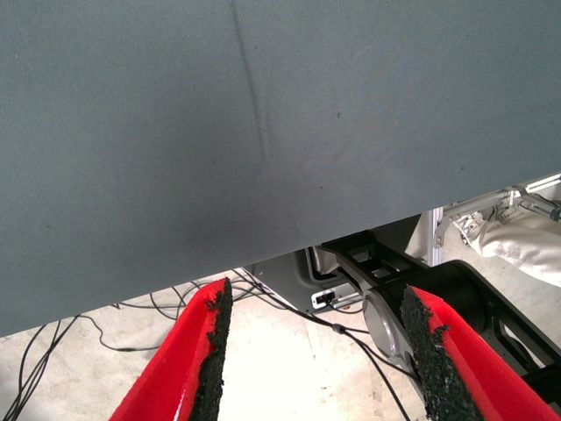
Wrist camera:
Query: What's the distance from my viewpoint to the point at column 227, row 210?
Result: Roughly 205 millimetres.
Query: I need to know: is the point at column 521, row 134 nearer the camera than the point at column 323, row 267 is? Return a boolean.
Result: True
Query: Report the depth value at the point at column 98, row 129.
Result: I'd say 169 millimetres.
Query: Estimate how far from the lens the point at column 124, row 49 is.
Result: The point at column 124, row 49 sits about 158 millimetres away.
Query: What is the distance between the camera and the point at column 329, row 312?
Result: About 1115 millimetres from the camera.
Query: Find the depth of the point at column 487, row 206.
Result: It's about 1585 millimetres away.
Query: From the point at column 487, row 206, how far is the point at column 124, row 49?
Result: That's roughly 1754 millimetres.
